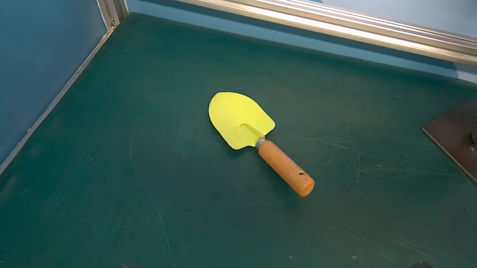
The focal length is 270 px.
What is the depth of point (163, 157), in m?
0.327
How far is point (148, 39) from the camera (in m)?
0.447
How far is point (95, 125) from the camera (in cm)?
34.2
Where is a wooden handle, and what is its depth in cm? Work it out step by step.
Position in the image: (285, 167)
Edge pixels: (261, 143), (310, 192)
Size in the image = sqrt((310 - 261)**2 + (192 - 143)**2) = 69 px
Physical size ~ 8.1 cm
Distance from the camera = focal length * physical size / size in the image = 270 * 8.1 / 69 = 31.7 cm
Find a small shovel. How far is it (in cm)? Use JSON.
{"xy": [242, 123], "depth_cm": 36.5}
